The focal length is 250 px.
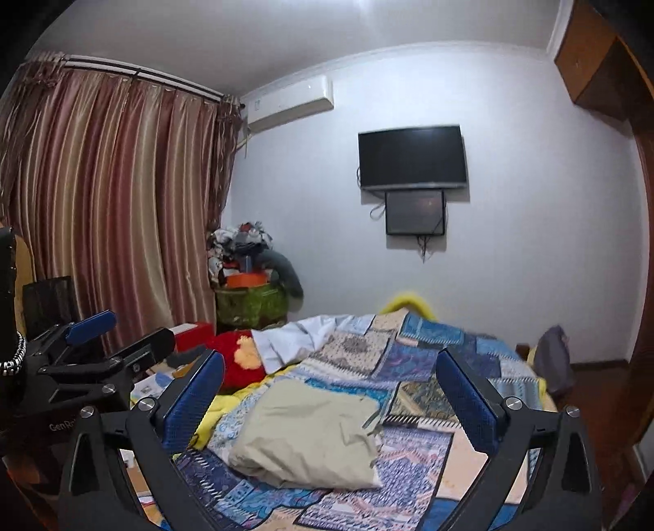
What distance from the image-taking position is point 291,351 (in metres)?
0.90

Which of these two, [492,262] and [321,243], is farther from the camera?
[321,243]

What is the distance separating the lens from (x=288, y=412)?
47.1 centimetres

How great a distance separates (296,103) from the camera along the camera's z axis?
1736 mm

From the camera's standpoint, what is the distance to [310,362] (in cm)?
81.9

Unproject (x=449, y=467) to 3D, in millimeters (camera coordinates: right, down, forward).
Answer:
(217, 346, 315)

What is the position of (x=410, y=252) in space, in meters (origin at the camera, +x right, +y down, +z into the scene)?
(0.561, -0.163, 1.688)

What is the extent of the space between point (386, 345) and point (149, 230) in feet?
5.94

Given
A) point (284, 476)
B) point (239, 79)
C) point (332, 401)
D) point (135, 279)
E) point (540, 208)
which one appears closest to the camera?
point (284, 476)

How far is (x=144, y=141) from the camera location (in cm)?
134.9

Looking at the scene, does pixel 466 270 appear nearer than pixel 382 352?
No

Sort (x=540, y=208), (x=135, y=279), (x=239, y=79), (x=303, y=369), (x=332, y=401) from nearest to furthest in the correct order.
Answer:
1. (x=332, y=401)
2. (x=303, y=369)
3. (x=540, y=208)
4. (x=135, y=279)
5. (x=239, y=79)

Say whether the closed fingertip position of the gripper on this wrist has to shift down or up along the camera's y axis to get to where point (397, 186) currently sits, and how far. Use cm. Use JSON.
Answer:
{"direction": "up", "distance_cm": 64.5}

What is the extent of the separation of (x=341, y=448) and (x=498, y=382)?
48.8 centimetres

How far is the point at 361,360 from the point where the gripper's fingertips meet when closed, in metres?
0.76

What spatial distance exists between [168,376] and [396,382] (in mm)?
931

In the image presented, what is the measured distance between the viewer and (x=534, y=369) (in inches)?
45.87

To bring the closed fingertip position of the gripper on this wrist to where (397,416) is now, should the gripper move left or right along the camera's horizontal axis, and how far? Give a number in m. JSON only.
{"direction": "right", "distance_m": 0.158}

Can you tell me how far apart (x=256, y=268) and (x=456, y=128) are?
180.3 cm

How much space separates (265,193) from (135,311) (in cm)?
150.4

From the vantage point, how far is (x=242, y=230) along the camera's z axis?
1.98 meters

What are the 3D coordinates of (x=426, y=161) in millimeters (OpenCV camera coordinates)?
(647, -764, 1477)

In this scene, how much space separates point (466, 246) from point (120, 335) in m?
2.47

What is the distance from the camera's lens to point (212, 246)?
6.983ft

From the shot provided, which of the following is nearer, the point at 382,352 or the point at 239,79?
the point at 382,352

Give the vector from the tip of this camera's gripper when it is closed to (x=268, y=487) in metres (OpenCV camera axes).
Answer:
(-0.123, 0.383, 0.224)

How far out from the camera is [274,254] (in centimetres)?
193.0
